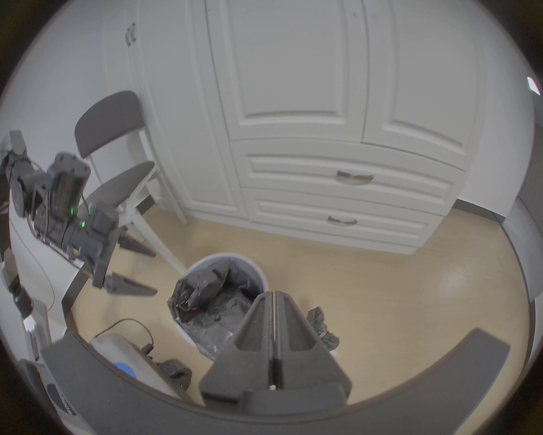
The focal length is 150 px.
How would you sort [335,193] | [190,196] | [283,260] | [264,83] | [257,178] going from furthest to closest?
[190,196] > [283,260] > [257,178] > [335,193] > [264,83]

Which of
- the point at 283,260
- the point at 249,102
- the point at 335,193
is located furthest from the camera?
the point at 283,260

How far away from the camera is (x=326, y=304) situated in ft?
1.473

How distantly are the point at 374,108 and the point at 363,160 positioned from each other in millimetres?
142

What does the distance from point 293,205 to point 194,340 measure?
499 mm

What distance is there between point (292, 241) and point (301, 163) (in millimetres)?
367

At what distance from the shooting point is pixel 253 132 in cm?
39.8

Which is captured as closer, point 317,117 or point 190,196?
point 317,117

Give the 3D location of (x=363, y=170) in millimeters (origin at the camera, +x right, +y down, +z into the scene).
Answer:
(265, -136, 370)

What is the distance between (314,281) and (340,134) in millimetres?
495

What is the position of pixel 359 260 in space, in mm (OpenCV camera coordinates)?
(377, 179, 557)

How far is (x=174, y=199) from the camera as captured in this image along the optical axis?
0.791 m

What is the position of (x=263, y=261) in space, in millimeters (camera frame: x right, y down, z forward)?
(-35, 183, 609)

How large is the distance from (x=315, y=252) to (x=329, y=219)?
0.557 feet

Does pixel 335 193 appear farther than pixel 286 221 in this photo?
No

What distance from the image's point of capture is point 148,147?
0.495 metres

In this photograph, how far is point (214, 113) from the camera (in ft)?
1.258

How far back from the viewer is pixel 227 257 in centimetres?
36.6

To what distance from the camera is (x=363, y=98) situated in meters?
0.251

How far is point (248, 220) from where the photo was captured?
0.701 m

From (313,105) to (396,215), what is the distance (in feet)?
1.473

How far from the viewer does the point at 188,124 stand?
0.429m

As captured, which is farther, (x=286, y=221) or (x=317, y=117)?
(x=286, y=221)
